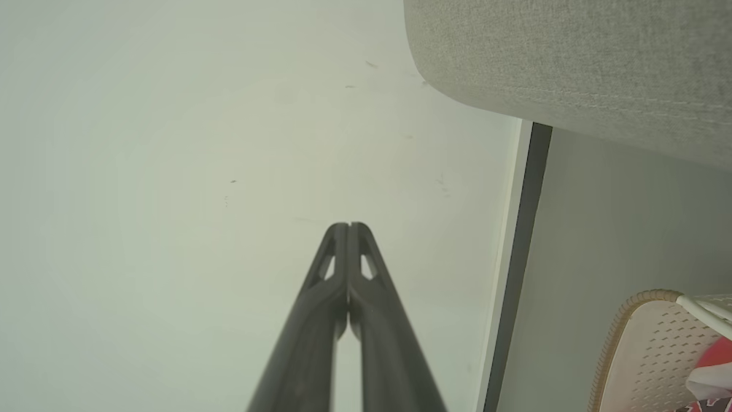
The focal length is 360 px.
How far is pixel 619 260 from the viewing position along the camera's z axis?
1.787 feet

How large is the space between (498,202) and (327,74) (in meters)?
0.405

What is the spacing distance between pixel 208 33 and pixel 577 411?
2.962 ft

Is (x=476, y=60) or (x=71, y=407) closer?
(x=476, y=60)

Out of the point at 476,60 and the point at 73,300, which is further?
the point at 73,300

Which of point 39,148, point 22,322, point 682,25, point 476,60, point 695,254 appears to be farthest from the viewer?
point 22,322

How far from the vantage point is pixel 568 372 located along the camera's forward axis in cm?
66.3

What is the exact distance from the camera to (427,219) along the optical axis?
701 mm

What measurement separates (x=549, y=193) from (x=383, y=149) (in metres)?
0.340

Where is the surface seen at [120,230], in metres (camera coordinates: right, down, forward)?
(-0.439, 0.043, 0.617)

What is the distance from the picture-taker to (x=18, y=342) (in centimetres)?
66.6

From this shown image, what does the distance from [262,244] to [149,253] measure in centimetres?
20.6

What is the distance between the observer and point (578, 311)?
633mm

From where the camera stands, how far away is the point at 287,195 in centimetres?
64.3

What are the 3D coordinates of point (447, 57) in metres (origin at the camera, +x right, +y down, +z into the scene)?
(0.073, -0.135, 0.328)

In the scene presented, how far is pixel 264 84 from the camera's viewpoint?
0.568 m

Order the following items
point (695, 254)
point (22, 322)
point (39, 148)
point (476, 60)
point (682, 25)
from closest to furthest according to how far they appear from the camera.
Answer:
point (682, 25)
point (476, 60)
point (695, 254)
point (39, 148)
point (22, 322)

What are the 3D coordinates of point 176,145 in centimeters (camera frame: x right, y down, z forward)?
(-31.4, -10.0, 58.2)

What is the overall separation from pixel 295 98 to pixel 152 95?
219 millimetres

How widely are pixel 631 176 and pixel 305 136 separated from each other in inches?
19.92

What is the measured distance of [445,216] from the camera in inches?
27.69

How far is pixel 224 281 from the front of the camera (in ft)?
2.267

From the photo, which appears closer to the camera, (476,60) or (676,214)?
(476,60)
